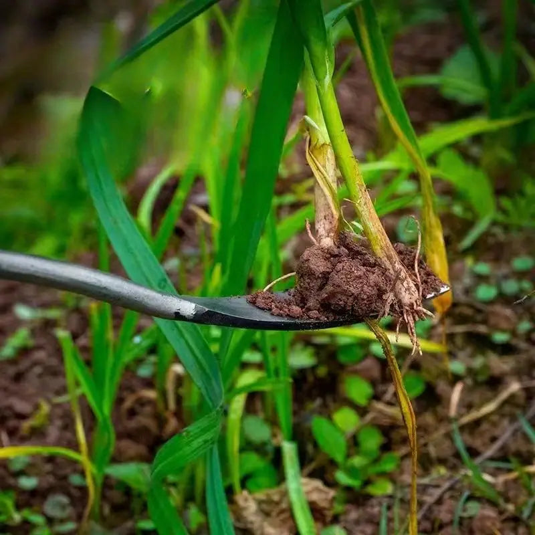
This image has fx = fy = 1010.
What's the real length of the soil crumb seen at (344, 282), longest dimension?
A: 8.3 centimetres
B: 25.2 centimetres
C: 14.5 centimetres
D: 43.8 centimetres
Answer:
A
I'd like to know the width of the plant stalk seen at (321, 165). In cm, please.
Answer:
1.2 centimetres
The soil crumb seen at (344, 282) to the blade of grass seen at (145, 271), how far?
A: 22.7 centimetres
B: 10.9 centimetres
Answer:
B
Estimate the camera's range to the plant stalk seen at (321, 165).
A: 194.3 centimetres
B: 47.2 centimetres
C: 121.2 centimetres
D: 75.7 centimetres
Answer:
B
